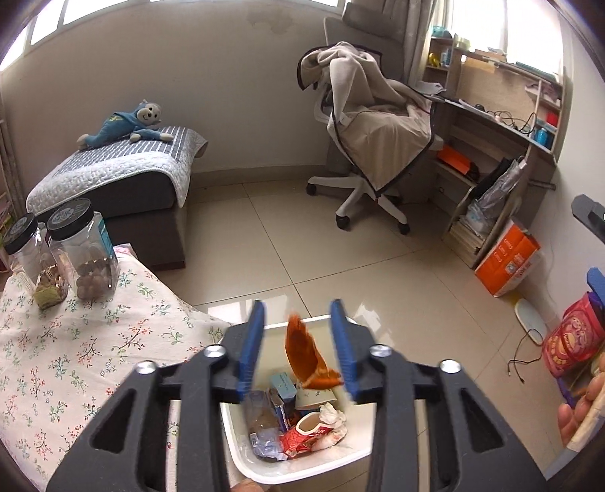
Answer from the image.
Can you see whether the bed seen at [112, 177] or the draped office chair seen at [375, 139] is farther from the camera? The draped office chair
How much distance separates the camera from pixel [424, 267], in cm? Approximately 91.7 cm
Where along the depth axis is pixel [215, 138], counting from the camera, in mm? Approximately 1043 mm
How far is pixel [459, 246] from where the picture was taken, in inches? Approximately 40.0 in
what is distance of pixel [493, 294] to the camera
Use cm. Approximately 82.5 cm
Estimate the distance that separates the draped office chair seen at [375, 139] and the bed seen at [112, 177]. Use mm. Approximately 802 mm
